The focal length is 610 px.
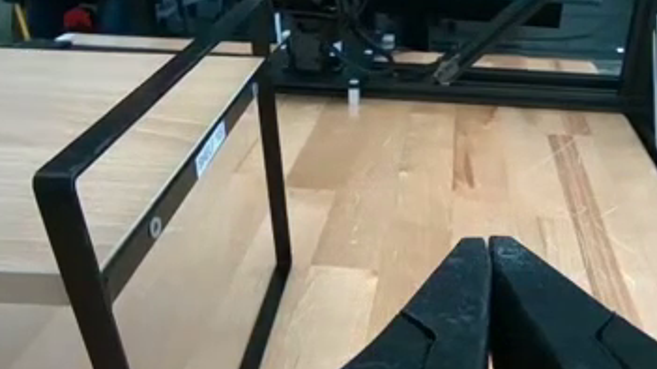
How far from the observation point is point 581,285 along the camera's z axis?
0.39 m

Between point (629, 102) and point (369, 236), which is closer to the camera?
point (369, 236)

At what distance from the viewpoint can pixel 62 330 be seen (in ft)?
1.25

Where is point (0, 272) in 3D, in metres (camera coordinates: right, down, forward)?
(-0.090, 0.024, 0.183)

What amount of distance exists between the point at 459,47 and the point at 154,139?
0.46 m

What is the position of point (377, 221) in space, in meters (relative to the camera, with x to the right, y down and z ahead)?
(0.039, 0.029, 0.467)

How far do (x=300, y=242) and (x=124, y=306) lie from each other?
0.397 feet

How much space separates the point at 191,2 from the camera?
105.18 inches

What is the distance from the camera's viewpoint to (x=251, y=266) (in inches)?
16.73

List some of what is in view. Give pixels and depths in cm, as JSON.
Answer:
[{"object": "table", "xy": [446, 191], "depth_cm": 50.3}]

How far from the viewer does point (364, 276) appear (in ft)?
1.35

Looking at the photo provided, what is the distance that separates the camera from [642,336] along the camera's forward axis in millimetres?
64

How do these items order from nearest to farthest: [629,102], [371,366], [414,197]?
1. [371,366]
2. [414,197]
3. [629,102]

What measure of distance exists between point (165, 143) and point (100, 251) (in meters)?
0.07

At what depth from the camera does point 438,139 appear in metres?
0.59

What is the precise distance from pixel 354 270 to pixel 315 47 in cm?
32.7

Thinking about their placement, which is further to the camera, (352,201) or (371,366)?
(352,201)

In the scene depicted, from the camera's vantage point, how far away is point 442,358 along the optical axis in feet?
0.20
